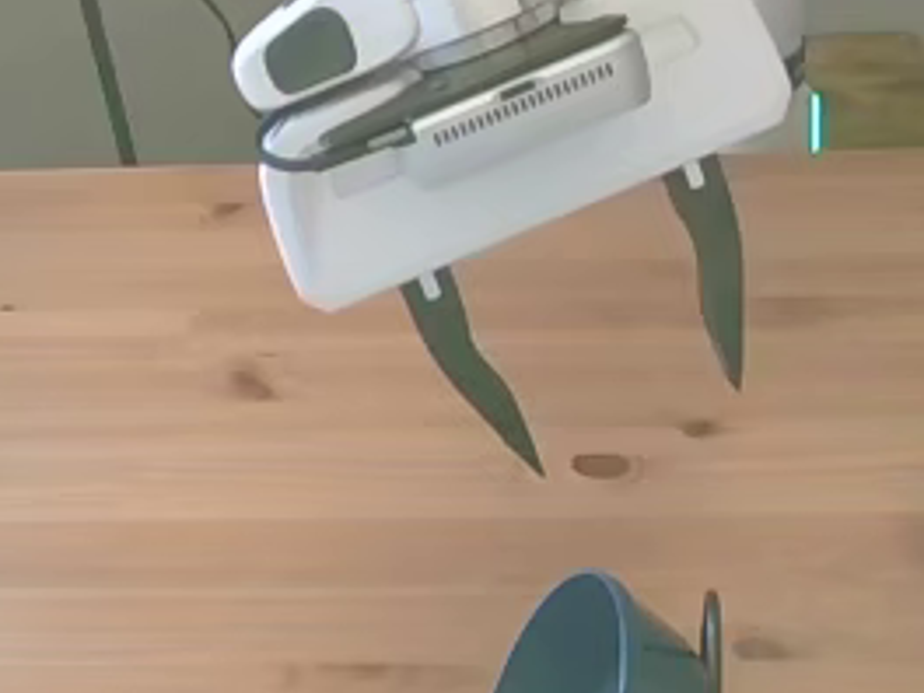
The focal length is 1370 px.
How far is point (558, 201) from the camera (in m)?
0.508
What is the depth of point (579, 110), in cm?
49.8
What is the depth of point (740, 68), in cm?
50.2
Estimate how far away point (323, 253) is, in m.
0.500
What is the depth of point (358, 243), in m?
0.501
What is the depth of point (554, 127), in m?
0.499
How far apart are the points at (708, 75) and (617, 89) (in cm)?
3.4
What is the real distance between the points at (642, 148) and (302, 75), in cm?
12.7
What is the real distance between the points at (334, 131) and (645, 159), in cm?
11.5
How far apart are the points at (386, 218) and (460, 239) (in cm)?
2.8
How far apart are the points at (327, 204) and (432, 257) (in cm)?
4.3
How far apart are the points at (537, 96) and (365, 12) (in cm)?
7.3
